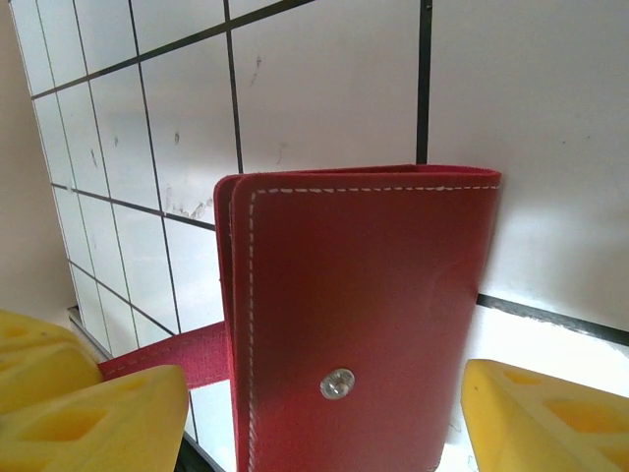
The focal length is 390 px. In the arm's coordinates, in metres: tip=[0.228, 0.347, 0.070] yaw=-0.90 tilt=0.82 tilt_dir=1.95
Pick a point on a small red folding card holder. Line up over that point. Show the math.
Small red folding card holder: pixel (352, 265)
Spot straight below the gripper: (322, 383)
Offset right in the picture: about 0.005 m
Offset up in the picture: about 0.029 m
Picture right, in the arm's axes = (cos(yaw), sin(yaw)) = (cos(-0.90), sin(-0.90)) = (0.622, -0.783)
Picture up, in the arm's axes = (-sin(yaw), cos(yaw)) = (0.783, 0.622)
Move = offset right * picture right + offset up * picture up = 0.005 * (0.622, -0.783) + 0.029 * (0.783, 0.622) = (0.026, 0.014) m
Goal = tip + move = (0.228, 0.347) + (0.026, 0.014) = (0.254, 0.361) m
Distance to move = sqrt(0.026^2 + 0.014^2) = 0.030 m
Lined up before moving (within 0.02 m)? 0.030 >= 0.02, so no
